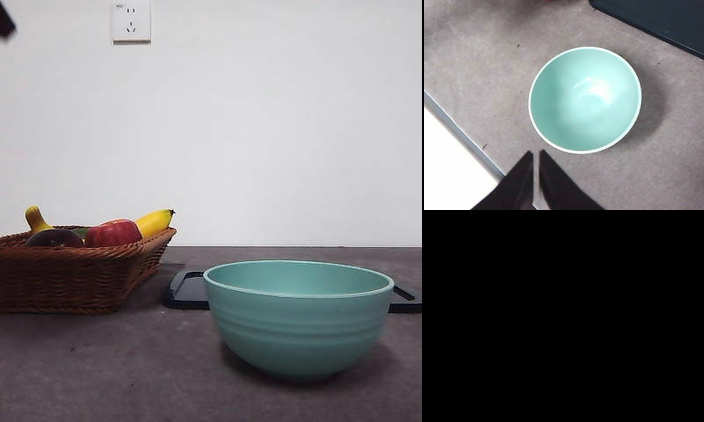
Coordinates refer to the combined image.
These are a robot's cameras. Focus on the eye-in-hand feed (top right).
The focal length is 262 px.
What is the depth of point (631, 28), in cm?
34.4
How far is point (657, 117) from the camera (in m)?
0.298
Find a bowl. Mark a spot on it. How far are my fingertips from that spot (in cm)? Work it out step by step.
Where the fingertips would meet: at (536, 159), depth ~ 12.3 cm
Bowl: at (585, 99), depth ~ 33.3 cm
Ahead = object depth - fingertip depth = 33.3 - 12.3 = 21.0 cm
Right of the fingertips ~ 6.4 cm
Down from the fingertips ~ -2.5 cm
Distance = sqrt(ahead**2 + right**2 + down**2) = sqrt(21.0**2 + 6.4**2 + (-2.5)**2) = 22.1 cm
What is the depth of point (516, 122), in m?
0.362
